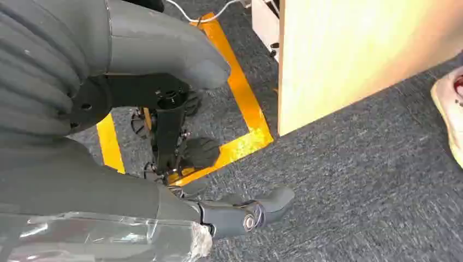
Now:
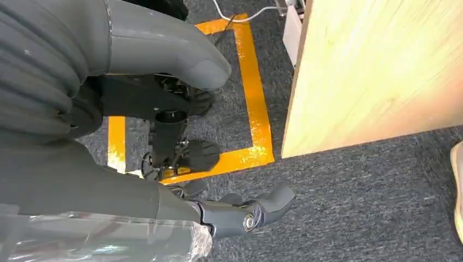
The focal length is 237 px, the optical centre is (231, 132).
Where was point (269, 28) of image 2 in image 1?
[237, 20]
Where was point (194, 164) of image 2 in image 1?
[196, 162]
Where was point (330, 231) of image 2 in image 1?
[343, 192]
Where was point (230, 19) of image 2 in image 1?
[198, 21]
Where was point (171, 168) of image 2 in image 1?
[175, 171]
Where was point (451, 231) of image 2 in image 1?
[451, 162]
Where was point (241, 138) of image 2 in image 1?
[236, 127]
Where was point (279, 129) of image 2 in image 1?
[270, 110]
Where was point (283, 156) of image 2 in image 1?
[280, 134]
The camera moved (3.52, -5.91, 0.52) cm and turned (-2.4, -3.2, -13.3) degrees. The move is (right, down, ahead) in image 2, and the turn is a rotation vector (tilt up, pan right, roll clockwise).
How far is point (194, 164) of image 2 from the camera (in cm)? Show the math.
In image 1: (196, 162)
Lens distortion: small
Without the rotation = (196, 162) rotated by (2.4, 3.2, 13.3) degrees = (205, 145)
Parallax in y = 145 - 164 = -19 px
Pixels from centre = 145 - 132 = 13 px
Depth = (focal length × move down - pixels from centre × move ahead) / parallax = (237 × (-5.91) - 13 × 0.52) / (-19) = (-1400.67 - 6.76) / (-19) = -1407.43 / (-19) = 74.1 cm
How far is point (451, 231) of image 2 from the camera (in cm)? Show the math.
In image 1: (451, 162)
Lens distortion: small
Without the rotation = (451, 162) rotated by (2.4, 3.2, 13.3) degrees = (462, 207)
Parallax in y = 207 - 231 = -24 px
Pixels from centre = 207 - 132 = 75 px
Depth = (focal length × move down - pixels from centre × move ahead) / parallax = (237 × (-5.91) - 75 × 0.52) / (-24) = (-1400.67 - 39) / (-24) = -1439.67 / (-24) = 60.0 cm
